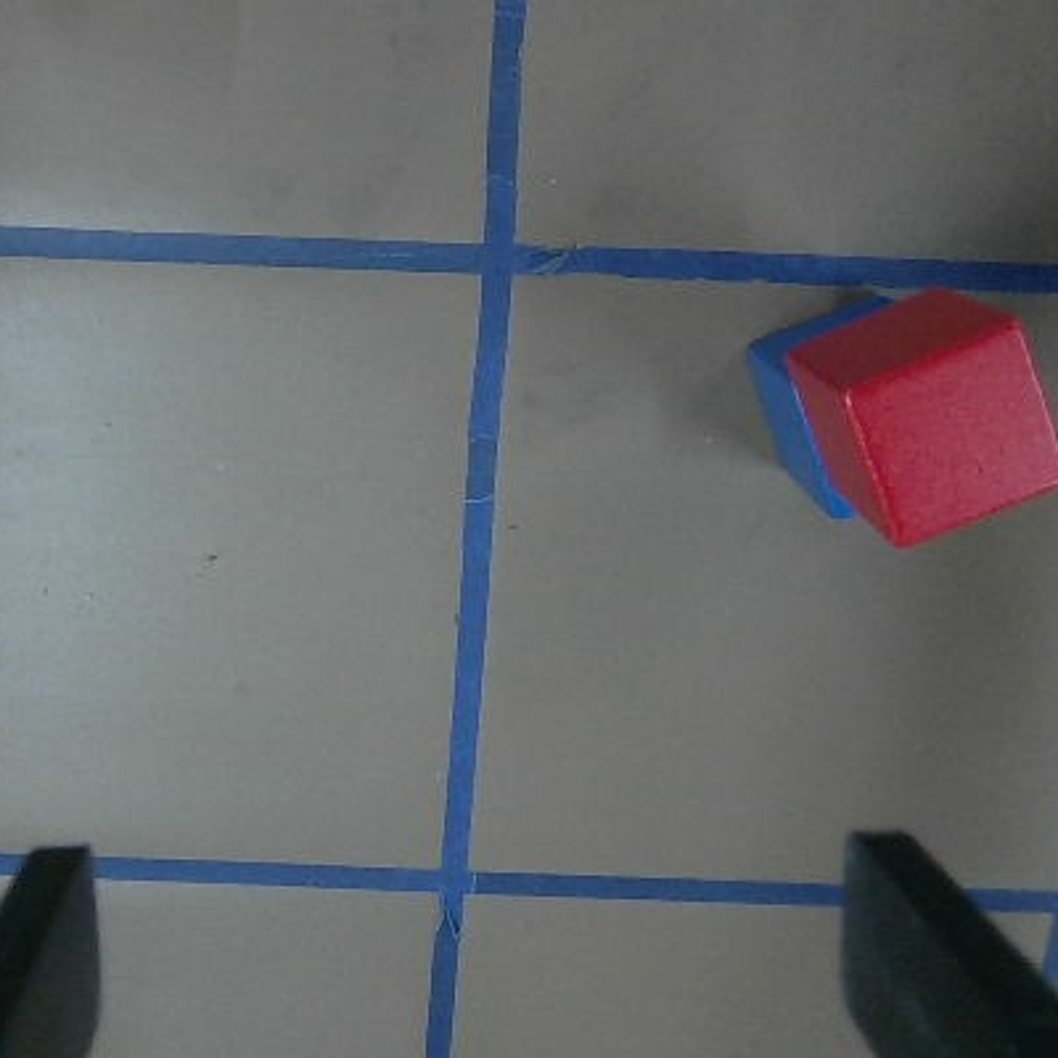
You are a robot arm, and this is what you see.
> A bar sliding in from the left side of the image would reach which one last, the red block at (927,403) or the blue block at (768,358)?
The red block.
> Suppose the blue block at (768,358) gets nudged to the right in the picture; would it end up more centred?
No.
